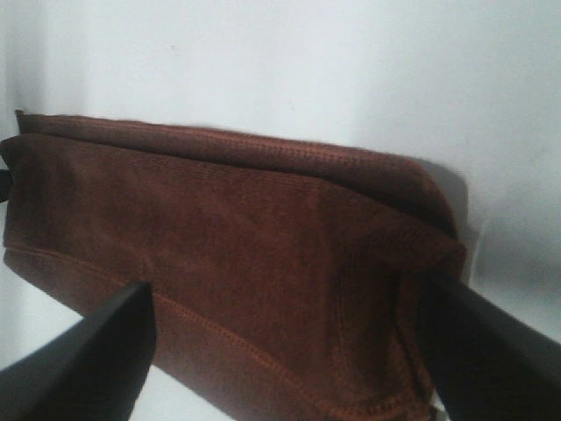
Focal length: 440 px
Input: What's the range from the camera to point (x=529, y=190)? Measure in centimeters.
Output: 13 centimeters.
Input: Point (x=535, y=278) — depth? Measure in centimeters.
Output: 13 centimeters.
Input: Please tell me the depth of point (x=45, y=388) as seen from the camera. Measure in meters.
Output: 0.07 meters.
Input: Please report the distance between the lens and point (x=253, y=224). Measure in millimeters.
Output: 176 millimeters.
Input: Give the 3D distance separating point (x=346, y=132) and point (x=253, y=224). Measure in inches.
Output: 2 inches.
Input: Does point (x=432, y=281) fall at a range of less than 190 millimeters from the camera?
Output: Yes.
